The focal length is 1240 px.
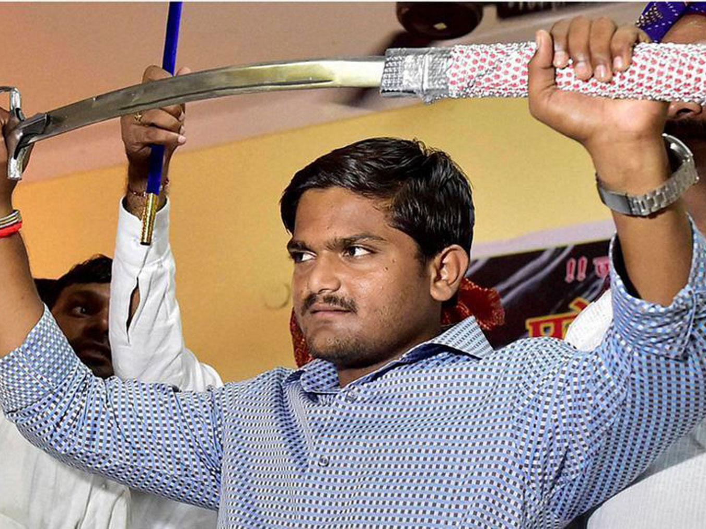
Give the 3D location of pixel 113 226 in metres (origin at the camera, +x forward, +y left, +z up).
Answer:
(3.85, 0.74, 0.12)

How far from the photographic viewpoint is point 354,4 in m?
3.20

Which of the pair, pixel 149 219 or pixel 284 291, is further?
pixel 284 291

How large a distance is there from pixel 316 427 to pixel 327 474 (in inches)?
3.0

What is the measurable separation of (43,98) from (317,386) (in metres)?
2.49

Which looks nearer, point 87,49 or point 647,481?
point 647,481

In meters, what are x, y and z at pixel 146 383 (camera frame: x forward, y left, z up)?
(1.71, 0.28, -0.16)

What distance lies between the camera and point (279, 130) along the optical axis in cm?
364

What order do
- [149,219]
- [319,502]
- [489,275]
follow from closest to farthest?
1. [319,502]
2. [149,219]
3. [489,275]

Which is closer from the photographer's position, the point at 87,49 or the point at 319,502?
the point at 319,502

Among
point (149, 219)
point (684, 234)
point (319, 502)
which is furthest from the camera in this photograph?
point (149, 219)

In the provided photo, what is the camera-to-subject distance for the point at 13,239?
4.87 feet

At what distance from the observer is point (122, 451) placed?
147 cm

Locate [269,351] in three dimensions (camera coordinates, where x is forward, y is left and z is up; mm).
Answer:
(3458, 231, -243)

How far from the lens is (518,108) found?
3.27m

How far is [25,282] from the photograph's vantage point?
1.48 meters

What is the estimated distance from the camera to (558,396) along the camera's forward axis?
1236 mm

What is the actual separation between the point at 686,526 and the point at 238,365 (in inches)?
90.4

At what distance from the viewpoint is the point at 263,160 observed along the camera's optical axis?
12.0 ft

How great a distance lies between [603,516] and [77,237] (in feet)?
9.32

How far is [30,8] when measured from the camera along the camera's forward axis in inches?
127

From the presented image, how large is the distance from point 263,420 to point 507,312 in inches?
68.8

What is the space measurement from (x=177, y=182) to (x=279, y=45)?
62cm
